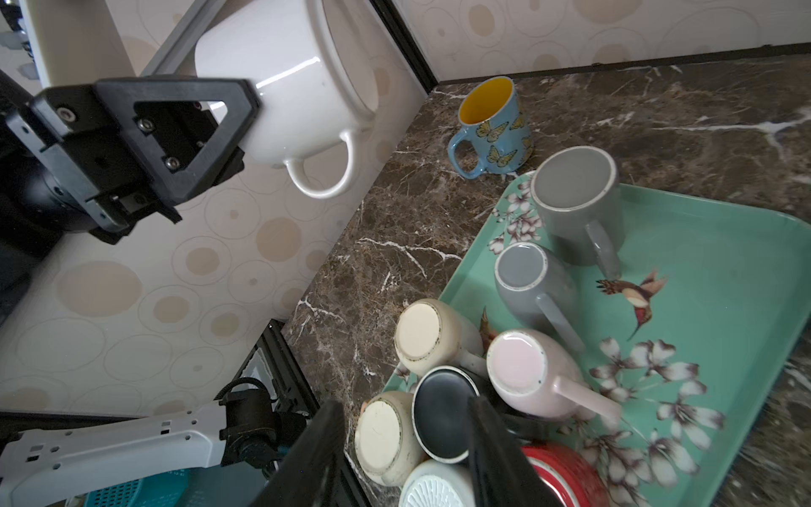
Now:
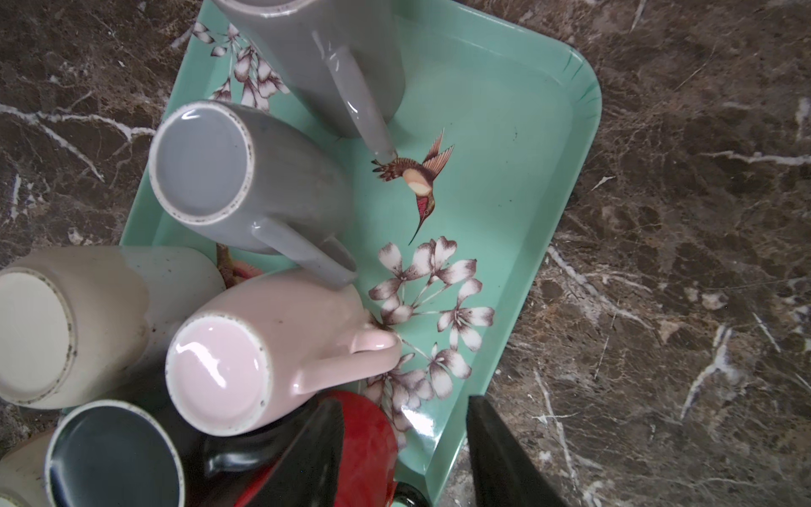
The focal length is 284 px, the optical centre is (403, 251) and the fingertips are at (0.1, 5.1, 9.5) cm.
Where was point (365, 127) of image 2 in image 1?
[604, 257]
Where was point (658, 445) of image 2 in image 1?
out of view
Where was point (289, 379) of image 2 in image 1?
[552, 378]
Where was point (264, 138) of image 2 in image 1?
[549, 258]
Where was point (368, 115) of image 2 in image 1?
[605, 251]
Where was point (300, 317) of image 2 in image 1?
[556, 351]
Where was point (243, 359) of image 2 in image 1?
[531, 356]
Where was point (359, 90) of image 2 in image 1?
[602, 239]
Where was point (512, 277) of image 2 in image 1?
[744, 389]
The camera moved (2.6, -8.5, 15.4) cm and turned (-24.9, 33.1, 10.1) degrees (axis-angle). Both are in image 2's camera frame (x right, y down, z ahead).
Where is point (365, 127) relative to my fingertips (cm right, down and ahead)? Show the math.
In image 1: (604, 257)
Lens distortion: small
Corrected for the turn = (604, 257) rotated by (24.9, -33.1, -10.1) degrees = (409, 116)
Disparity in x = 409 - 365 = 44 px
Pixels from centre = 409 - 403 = 6 px
Depth = (focal length * move right - pixels from centre * move ahead) / disparity = (284 * 2.6 - 6 * 15.4) / 44 = (738.4 - 92.4) / 44 = 646 / 44 = 14.7 cm
Right of the camera ~ -2.0 cm
Down from the camera ~ -6.0 cm
Offset = (right, down, depth) - fingertips = (-2.0, -6.0, 14.7) - (0.1, 5.1, 9.5) = (-2.1, -11.1, 5.2) cm
Would the fingertips close on that exact spot? no
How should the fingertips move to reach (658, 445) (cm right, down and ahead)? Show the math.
In image 1: out of view, so can't triangulate
Depth ~ 20.7 cm
Right of the camera ~ 18.6 cm
Down from the camera ~ 13.2 cm
Offset = (right, down, depth) - fingertips = (18.6, 13.2, 20.7) - (0.1, 5.1, 9.5) = (18.5, 8.1, 11.2) cm
Would the fingertips close on that exact spot? no
